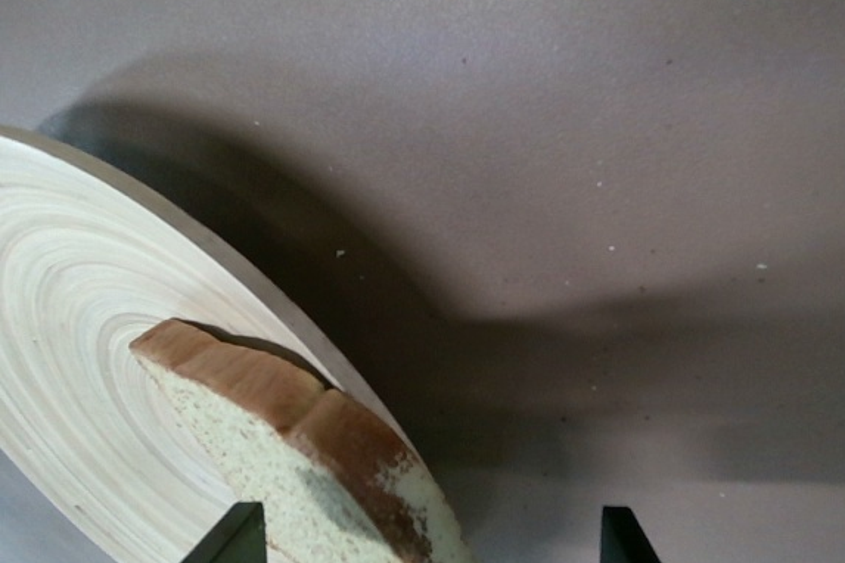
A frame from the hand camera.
Give me the range from the camera to the bread at pixel column 359, row 513. In millimetres, please. Reply in plain English.
=> The bread at pixel column 359, row 513 has a depth from the camera of 139 millimetres.
Looking down the gripper's axis, how far ahead of the tips is the untouched plate at pixel column 103, row 260? In millimetres, please. Reply in plain English.
=> Along the gripper's pointing direction, the untouched plate at pixel column 103, row 260 lies ahead of the fingertips by 52 millimetres.
Estimate how far the bread at pixel column 359, row 513 sits to the left or right of the gripper tips. In millimetres, please. Reply in plain English.
=> To line the gripper up with the bread at pixel column 359, row 513, it needs to move 18 millimetres left.
Lateral offset direction of the untouched plate at pixel column 103, row 260 relative to the TCP: left or right? Reply in plain English.
=> From the hand's current position, the untouched plate at pixel column 103, row 260 is to the left.
